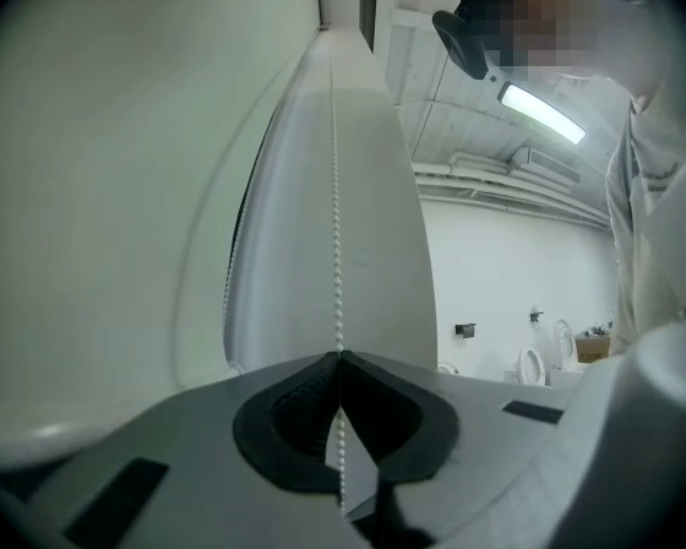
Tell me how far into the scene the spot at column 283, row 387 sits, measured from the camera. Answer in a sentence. The depth is 0.07m.
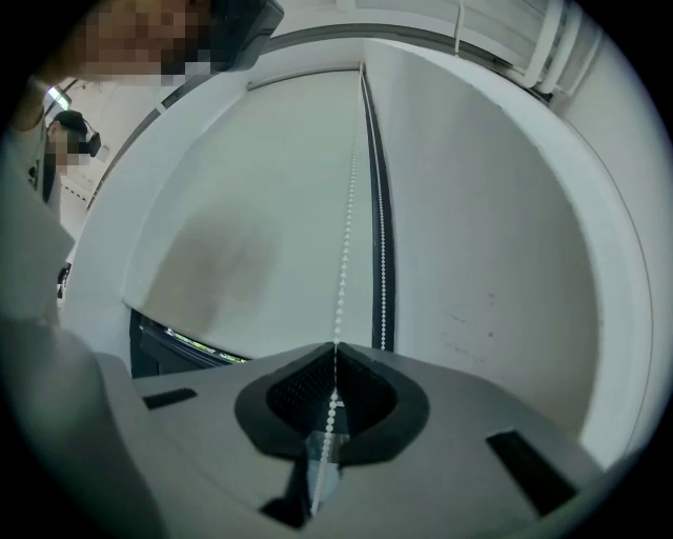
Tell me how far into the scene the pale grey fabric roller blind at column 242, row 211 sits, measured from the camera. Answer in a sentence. The depth is 0.29m.
